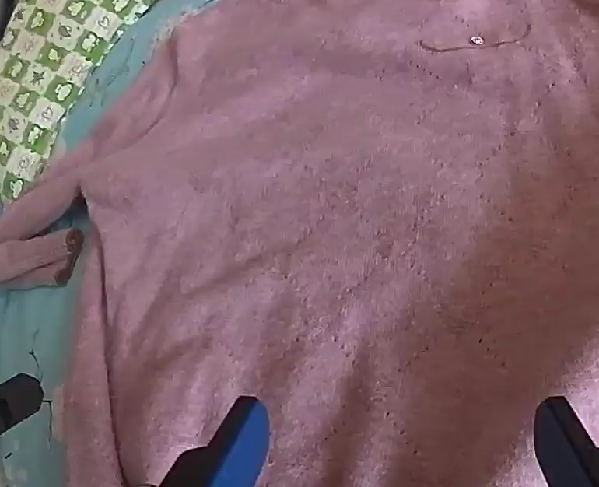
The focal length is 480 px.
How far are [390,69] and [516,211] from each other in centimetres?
12.7

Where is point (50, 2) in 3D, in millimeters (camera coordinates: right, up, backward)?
(-353, 323, -529)

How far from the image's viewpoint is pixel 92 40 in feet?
1.692

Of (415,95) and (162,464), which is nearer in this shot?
(162,464)

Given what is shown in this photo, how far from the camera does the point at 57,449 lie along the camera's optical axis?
0.291 meters

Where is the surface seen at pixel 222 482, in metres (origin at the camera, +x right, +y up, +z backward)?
(-0.017, -0.045, -0.084)

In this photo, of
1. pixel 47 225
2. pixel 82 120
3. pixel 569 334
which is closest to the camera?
pixel 569 334

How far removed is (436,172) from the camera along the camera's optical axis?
0.756 ft

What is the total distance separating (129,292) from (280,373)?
4.75 inches

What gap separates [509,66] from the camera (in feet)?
0.792

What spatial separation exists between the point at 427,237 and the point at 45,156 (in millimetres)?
444

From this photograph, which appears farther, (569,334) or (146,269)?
(146,269)

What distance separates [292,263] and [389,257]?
4.9 centimetres

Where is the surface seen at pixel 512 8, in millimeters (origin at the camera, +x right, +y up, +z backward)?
(127, 155, -259)

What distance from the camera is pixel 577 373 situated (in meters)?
0.145

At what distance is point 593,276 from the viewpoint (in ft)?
0.539

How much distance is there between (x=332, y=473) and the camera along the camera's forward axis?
0.179 metres

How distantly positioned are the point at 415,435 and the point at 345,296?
71 millimetres

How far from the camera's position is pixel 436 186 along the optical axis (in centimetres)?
22.7

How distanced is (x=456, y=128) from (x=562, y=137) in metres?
0.056

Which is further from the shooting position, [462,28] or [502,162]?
[462,28]

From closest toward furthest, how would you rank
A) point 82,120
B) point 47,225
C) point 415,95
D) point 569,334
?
point 569,334
point 415,95
point 47,225
point 82,120

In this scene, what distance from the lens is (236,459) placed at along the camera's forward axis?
9.2cm
